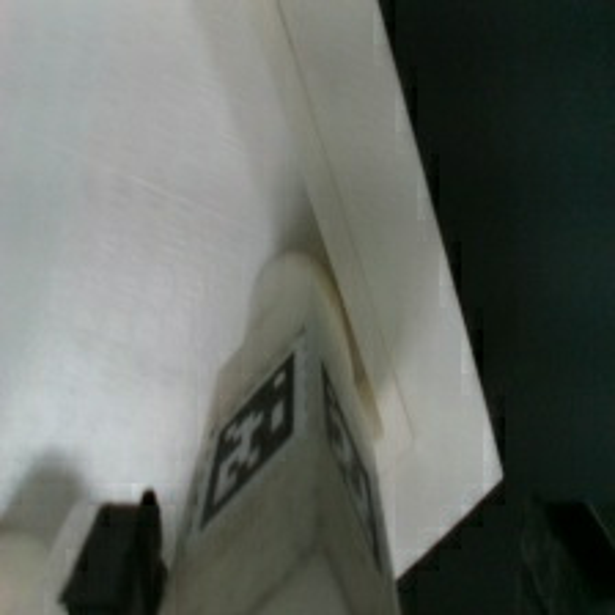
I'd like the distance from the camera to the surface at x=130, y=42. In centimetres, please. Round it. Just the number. 13
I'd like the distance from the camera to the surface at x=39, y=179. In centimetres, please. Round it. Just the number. 14
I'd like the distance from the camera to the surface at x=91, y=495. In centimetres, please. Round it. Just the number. 16
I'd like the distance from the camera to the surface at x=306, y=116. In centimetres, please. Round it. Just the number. 11
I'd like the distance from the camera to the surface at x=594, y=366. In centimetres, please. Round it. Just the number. 16
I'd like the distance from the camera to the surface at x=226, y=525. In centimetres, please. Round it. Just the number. 7
